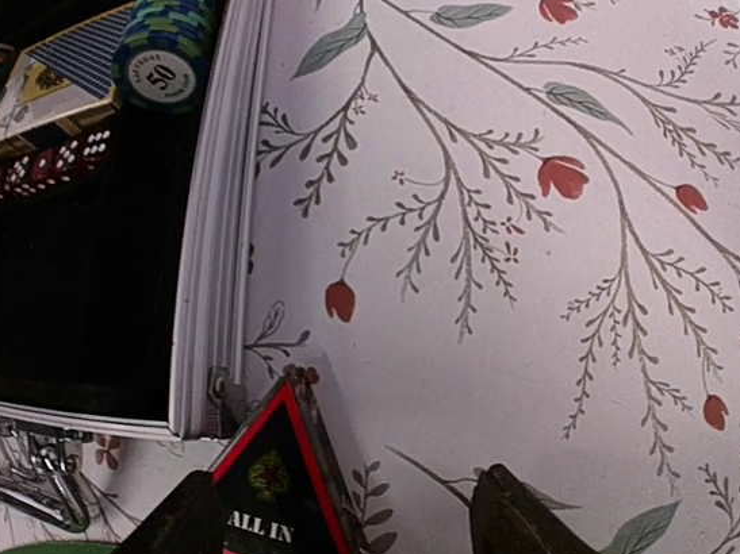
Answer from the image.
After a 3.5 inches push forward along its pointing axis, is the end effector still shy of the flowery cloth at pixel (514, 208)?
no
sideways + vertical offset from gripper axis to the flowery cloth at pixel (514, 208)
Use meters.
right 0.048 meters and up 0.047 meters
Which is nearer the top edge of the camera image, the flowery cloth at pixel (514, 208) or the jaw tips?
the flowery cloth at pixel (514, 208)
